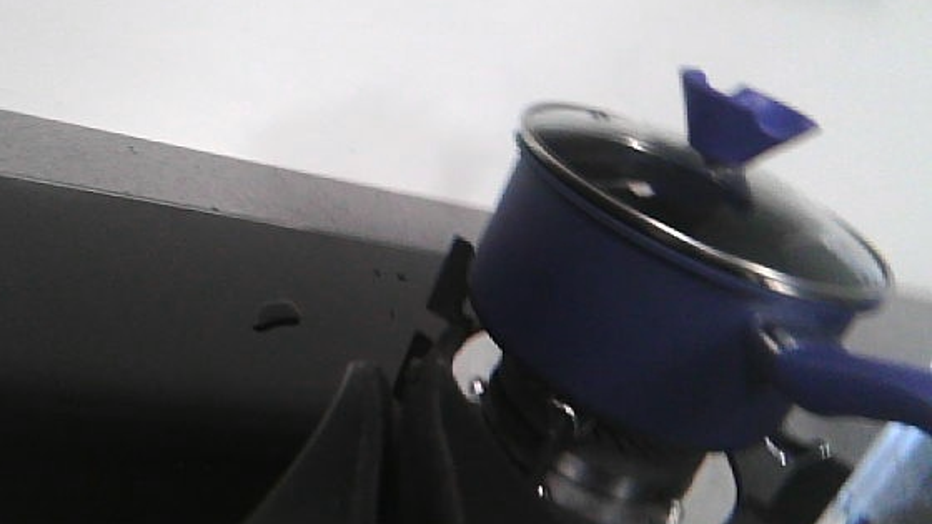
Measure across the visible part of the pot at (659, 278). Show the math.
Real size ≈ 14.0 cm
Edge pixels: (684, 142), (710, 447)
Size in the image = sqrt((710 - 684)^2 + (447 - 142)^2) = 306 px
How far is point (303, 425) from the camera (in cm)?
37.2
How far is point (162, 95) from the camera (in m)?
0.564
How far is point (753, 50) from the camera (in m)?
0.650
